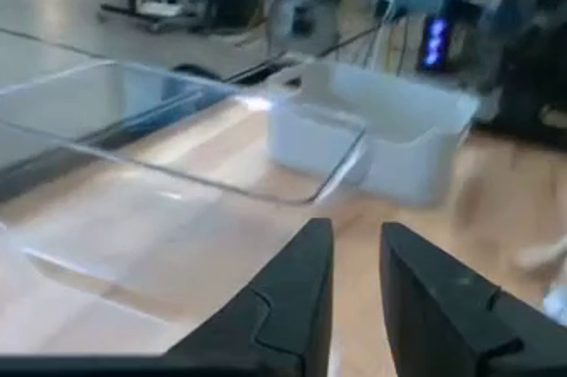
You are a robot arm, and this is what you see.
From fingertips to the white bin at (415, 116), what's the distance in mm? 420
